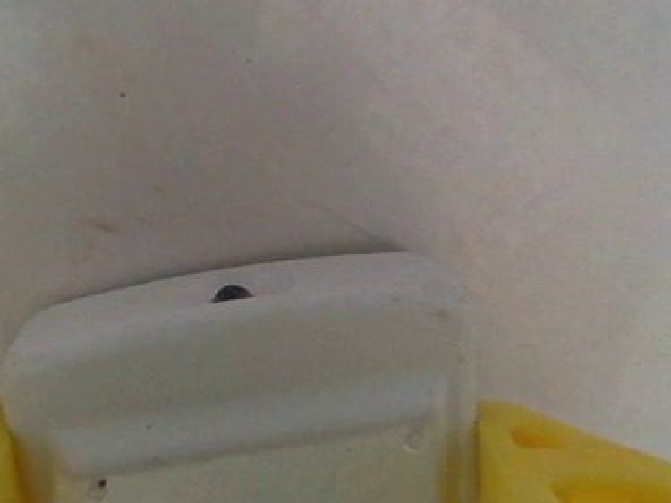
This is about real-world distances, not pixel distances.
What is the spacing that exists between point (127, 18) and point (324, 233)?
0.036 metres

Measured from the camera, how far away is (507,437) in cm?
8.5

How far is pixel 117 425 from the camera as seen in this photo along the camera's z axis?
76 millimetres

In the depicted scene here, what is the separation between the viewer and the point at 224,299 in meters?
0.080

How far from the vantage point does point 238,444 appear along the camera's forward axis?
0.080m

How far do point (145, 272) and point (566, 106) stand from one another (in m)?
0.058

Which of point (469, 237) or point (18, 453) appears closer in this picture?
point (18, 453)

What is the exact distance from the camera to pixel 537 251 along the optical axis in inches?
3.97

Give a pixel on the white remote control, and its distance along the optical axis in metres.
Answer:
(235, 362), 0.078 metres

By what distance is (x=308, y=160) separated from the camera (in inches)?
3.44

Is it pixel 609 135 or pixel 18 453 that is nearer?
pixel 18 453

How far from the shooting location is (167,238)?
8.6 cm

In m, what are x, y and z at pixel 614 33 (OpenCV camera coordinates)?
(0.035, -0.028, 0.091)

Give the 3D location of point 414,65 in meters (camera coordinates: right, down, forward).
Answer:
(0.010, -0.023, 0.086)

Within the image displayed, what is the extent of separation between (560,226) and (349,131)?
1.32 inches

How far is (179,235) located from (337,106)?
25 millimetres

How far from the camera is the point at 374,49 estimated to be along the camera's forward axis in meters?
0.084
